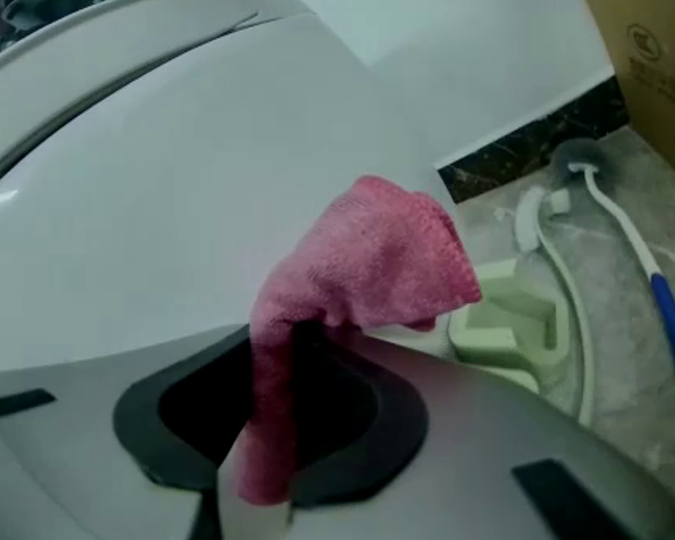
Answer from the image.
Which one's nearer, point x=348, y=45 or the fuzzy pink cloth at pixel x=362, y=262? fuzzy pink cloth at pixel x=362, y=262
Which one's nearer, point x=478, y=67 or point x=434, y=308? point x=434, y=308
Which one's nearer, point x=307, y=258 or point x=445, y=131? point x=307, y=258
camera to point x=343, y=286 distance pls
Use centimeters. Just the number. 10.5
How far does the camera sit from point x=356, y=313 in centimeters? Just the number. 11.3
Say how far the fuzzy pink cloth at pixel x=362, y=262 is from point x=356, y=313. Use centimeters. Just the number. 2.5
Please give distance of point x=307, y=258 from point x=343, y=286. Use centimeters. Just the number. 2.0
